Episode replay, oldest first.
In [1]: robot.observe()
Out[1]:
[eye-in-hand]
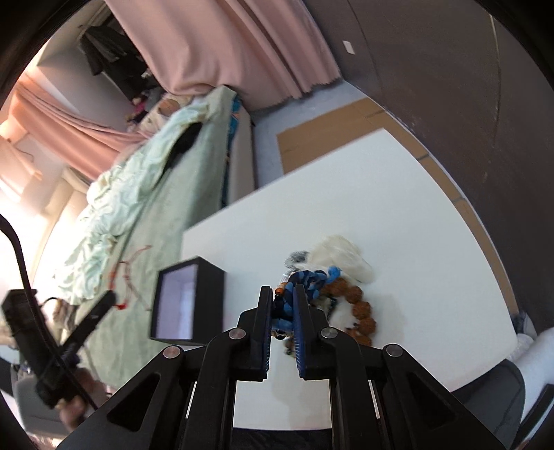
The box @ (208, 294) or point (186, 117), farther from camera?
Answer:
Point (186, 117)
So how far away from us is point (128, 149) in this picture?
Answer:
52.8 inches
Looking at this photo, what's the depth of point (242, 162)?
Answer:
36.2 inches
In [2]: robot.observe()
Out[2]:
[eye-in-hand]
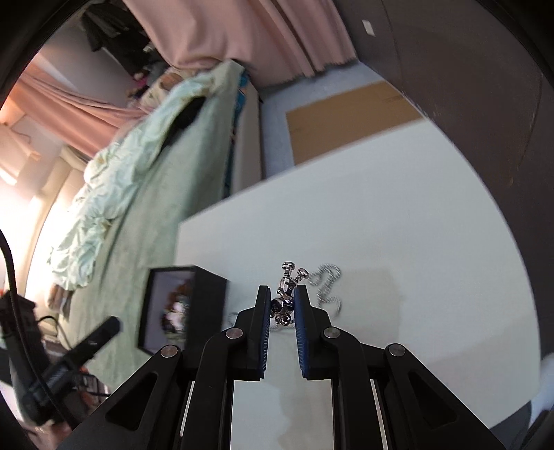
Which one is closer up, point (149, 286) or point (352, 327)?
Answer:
Point (352, 327)
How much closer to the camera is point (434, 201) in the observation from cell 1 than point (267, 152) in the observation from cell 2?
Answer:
33.9 inches
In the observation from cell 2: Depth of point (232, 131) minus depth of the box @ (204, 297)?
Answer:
21.4 inches
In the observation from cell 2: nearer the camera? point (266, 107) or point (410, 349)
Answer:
Point (410, 349)
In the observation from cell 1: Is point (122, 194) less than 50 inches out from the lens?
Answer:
Yes
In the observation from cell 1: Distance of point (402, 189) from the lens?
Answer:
9.1 inches
